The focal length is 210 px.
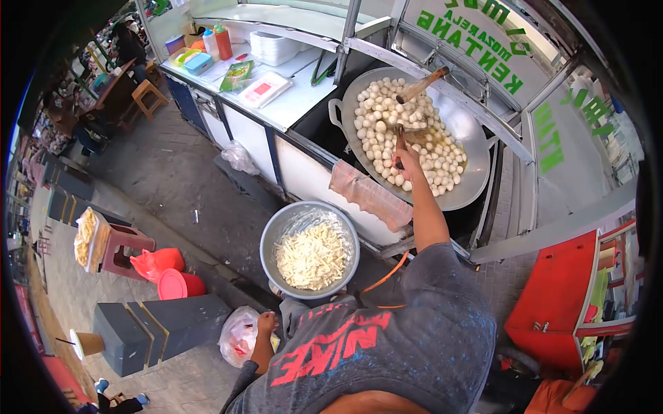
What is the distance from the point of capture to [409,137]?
851 mm

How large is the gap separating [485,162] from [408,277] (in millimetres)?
736

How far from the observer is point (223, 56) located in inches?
30.52

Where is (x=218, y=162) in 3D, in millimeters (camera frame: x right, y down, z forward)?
(-622, -268, 1057)

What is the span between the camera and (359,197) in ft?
2.304

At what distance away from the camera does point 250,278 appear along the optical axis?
1.399 meters

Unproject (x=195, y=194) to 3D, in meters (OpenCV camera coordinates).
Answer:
(-1.183, -0.136, 1.602)

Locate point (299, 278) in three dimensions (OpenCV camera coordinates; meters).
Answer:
(-0.140, 0.316, 0.938)

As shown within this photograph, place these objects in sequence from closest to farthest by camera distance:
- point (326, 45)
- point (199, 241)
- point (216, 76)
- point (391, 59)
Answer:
point (391, 59)
point (326, 45)
point (216, 76)
point (199, 241)

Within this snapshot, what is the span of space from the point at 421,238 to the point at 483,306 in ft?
0.802

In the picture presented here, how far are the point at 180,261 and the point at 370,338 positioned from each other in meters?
1.377

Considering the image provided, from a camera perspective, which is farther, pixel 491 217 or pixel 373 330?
pixel 491 217

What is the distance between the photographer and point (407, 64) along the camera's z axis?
522mm

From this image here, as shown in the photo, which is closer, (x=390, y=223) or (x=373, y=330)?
(x=373, y=330)

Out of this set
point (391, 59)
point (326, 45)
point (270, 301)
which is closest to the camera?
point (391, 59)

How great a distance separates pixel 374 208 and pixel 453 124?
25.33 inches

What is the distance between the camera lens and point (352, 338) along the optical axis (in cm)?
26.6

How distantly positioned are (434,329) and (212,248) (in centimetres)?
165.4

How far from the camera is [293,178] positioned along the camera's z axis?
3.387 feet

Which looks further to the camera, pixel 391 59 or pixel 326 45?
pixel 326 45

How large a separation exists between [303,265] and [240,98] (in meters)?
0.772

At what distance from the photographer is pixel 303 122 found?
0.734 m

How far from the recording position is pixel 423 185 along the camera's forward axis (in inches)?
20.23
